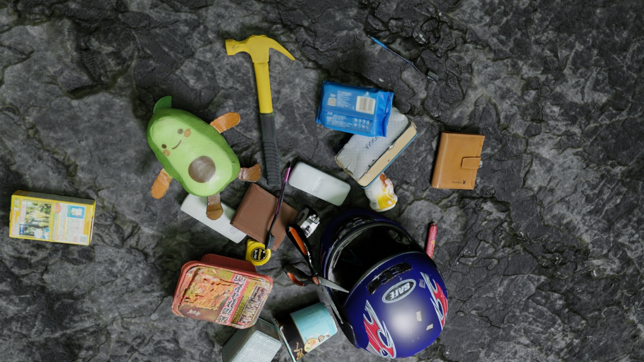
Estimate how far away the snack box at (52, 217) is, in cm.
88.6
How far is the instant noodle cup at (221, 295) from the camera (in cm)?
97.3
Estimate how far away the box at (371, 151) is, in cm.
95.7
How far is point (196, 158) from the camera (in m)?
0.841
